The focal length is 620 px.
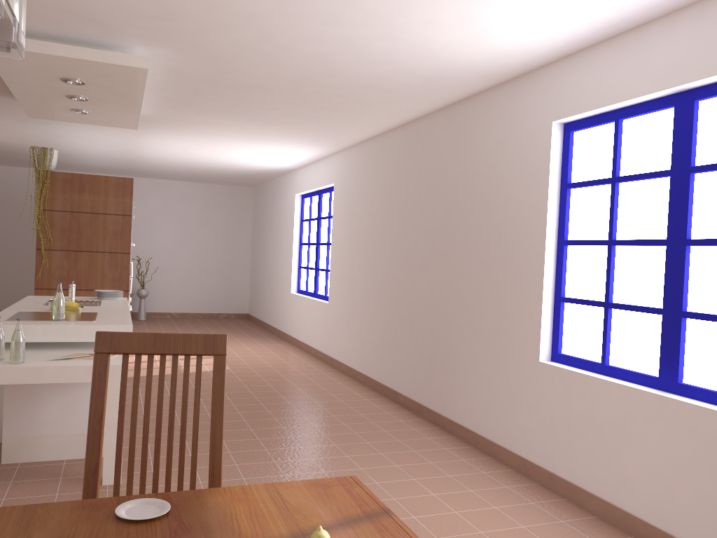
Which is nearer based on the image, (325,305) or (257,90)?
(257,90)

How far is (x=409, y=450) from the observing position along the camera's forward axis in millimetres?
4183

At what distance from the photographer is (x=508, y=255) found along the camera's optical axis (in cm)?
405

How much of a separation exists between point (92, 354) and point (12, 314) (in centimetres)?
95

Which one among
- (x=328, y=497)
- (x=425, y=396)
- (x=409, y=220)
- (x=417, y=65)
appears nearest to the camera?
(x=328, y=497)

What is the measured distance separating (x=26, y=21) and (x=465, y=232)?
10.0 ft

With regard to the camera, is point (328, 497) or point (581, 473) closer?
point (328, 497)

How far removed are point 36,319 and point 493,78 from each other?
10.8 ft

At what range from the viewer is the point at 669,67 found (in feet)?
9.56

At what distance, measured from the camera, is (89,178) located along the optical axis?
643 centimetres

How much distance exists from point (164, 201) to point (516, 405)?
347 inches

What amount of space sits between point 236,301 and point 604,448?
9.26 m

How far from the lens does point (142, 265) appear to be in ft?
36.5

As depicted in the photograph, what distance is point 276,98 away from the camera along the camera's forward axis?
4.89m

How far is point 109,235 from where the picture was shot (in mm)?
6518

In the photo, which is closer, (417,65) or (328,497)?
(328,497)

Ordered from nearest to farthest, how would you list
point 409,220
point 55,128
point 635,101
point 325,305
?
1. point 635,101
2. point 409,220
3. point 55,128
4. point 325,305

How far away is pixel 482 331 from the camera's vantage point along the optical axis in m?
4.30

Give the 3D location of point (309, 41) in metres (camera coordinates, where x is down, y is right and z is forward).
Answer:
(-1.30, -0.28, 3.55)

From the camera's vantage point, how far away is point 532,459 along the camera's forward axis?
12.3 ft

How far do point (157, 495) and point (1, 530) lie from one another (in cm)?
30

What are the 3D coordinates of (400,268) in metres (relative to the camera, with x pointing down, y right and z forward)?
(0.00, 0.38, 5.59)

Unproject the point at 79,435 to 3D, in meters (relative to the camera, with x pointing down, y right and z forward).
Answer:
(0.99, -1.66, 3.70)
